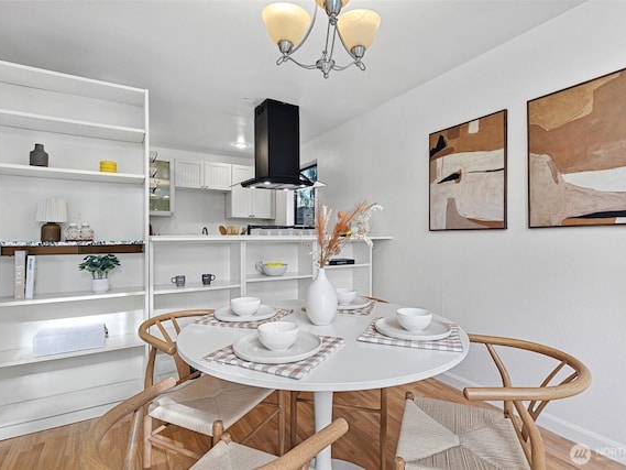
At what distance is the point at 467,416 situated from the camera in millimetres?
1241

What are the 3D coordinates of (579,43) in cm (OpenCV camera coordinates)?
(148, -107, 188)

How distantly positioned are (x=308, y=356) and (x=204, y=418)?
540 millimetres

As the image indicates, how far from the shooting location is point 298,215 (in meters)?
5.24

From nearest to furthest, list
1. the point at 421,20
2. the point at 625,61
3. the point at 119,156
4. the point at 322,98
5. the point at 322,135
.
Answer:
the point at 625,61 → the point at 421,20 → the point at 119,156 → the point at 322,98 → the point at 322,135

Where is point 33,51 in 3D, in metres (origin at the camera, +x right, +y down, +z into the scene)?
(-1.90, -1.25, 2.37)

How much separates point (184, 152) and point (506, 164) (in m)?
4.45

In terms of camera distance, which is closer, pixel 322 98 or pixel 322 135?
pixel 322 98

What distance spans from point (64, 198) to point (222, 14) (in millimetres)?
1651

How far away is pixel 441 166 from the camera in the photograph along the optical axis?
2681 mm

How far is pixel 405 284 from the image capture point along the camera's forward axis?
305 centimetres

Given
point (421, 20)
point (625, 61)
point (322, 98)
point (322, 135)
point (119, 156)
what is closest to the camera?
point (625, 61)

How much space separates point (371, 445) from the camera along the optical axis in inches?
73.5

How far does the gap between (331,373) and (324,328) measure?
450mm

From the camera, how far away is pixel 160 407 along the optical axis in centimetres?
135

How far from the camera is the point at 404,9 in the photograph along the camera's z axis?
192cm

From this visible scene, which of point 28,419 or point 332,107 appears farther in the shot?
point 332,107

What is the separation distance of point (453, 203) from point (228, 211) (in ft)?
11.8

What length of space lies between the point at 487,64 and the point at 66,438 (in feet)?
11.7

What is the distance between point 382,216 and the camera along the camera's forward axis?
337 cm

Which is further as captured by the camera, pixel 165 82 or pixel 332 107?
pixel 332 107

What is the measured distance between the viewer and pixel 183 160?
5008mm

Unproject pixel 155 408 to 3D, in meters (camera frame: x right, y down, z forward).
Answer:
(-0.62, 0.68, 1.35)
